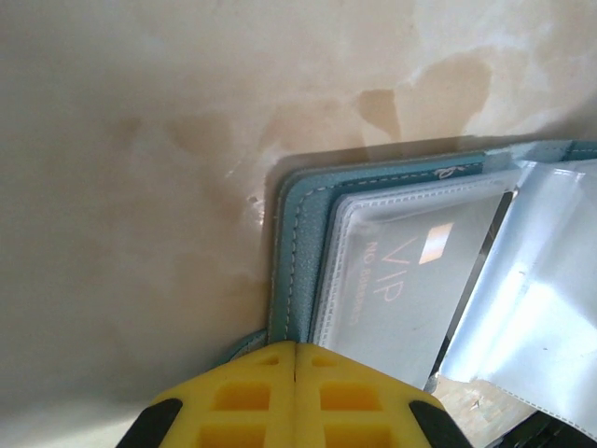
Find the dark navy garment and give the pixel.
I can't tell, because I don't see any dark navy garment.
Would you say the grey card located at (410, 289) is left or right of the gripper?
I'd say right.
